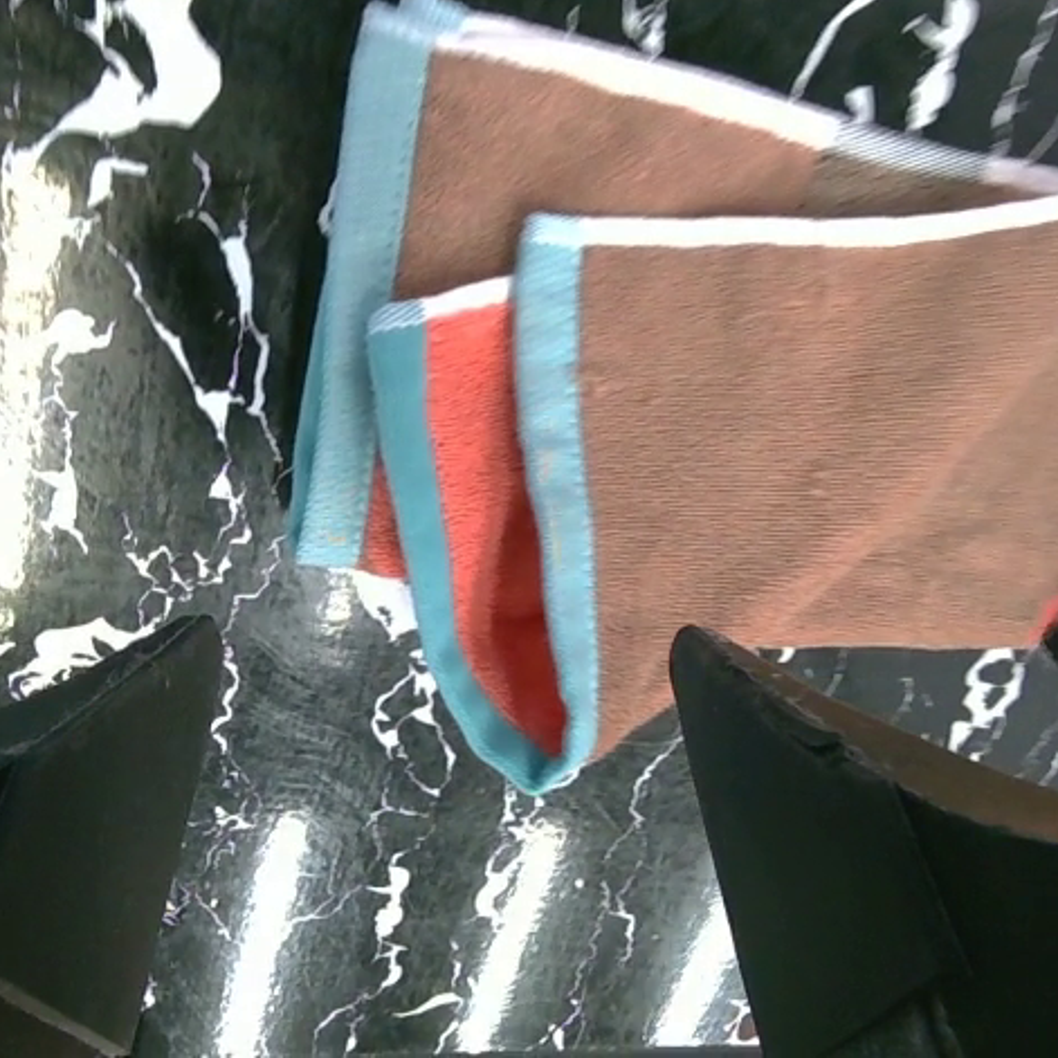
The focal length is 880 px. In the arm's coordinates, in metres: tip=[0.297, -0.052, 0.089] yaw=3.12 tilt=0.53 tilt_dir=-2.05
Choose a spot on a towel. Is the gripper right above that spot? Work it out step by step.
Towel: pixel (486, 120)
Spot straight below the gripper: (395, 539)
Offset right in the image ≈ 0.023 m
Offset up in the image ≈ 0.084 m
Image right, in the arm's axes = (cos(yaw), sin(yaw)) = (cos(3.12), sin(3.12)) = (-1.000, 0.022)
Image up, in the arm's axes = (-sin(yaw), cos(yaw)) = (-0.022, -1.000)
Move = offset right × image right + offset up × image up = 0.023 × (-1.000, 0.022) + 0.084 × (-0.022, -1.000) = (-0.025, -0.083) m
New position = tip + move = (0.297, -0.052) + (-0.025, -0.083) = (0.272, -0.135) m
Length of the move = √((-0.025)² + (-0.083)²) = 0.087 m
Lined up (within 0.02 m)? 0.087 ≥ 0.02, so no
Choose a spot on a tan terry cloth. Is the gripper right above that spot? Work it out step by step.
Tan terry cloth: pixel (865, 430)
Spot straight below the gripper: (395, 539)
Offset right in the image ≈ 0.117 m
Offset up in the image ≈ 0.018 m
Image right, in the arm's axes = (cos(yaw), sin(yaw)) = (cos(3.12), sin(3.12)) = (-1.000, 0.022)
Image up, in the arm's axes = (-sin(yaw), cos(yaw)) = (-0.022, -1.000)
Move = offset right × image right + offset up × image up = 0.117 × (-1.000, 0.022) + 0.018 × (-0.022, -1.000) = (-0.117, -0.015) m
New position = tip + move = (0.297, -0.052) + (-0.117, -0.015) = (0.180, -0.067) m
Length of the move = √((-0.117)² + (-0.015)²) = 0.118 m
Lined up (within 0.02 m)? 0.118 ≥ 0.02, so no
